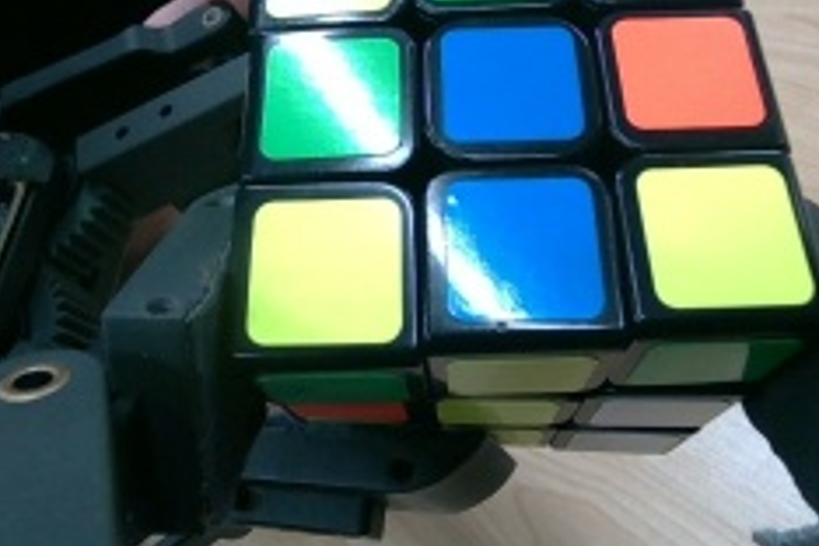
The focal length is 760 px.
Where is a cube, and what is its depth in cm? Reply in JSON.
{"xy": [516, 148], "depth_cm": 7.8}
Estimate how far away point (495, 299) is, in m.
0.071
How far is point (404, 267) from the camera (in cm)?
7.3
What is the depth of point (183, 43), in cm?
15.9
